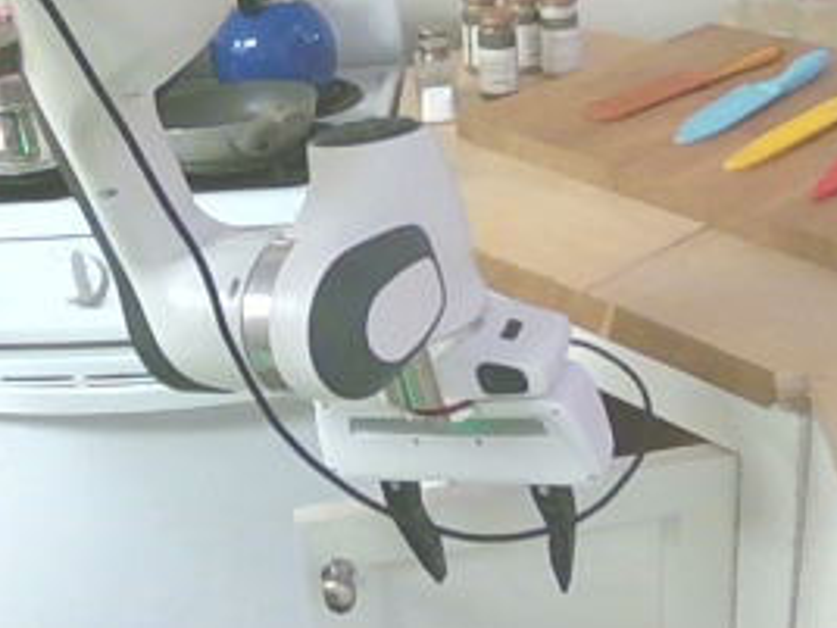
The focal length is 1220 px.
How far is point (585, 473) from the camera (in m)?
0.771
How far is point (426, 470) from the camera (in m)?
0.819
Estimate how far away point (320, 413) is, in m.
0.830
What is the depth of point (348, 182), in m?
0.690
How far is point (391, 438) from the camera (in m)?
0.817
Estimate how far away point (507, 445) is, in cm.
78.3
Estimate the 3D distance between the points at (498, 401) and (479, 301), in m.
0.063
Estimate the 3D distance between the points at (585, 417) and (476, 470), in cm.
9.3
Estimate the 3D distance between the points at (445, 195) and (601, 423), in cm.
18.1
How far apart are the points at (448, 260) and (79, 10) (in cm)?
28.1
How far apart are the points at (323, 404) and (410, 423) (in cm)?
6.2
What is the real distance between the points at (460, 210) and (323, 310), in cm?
13.4
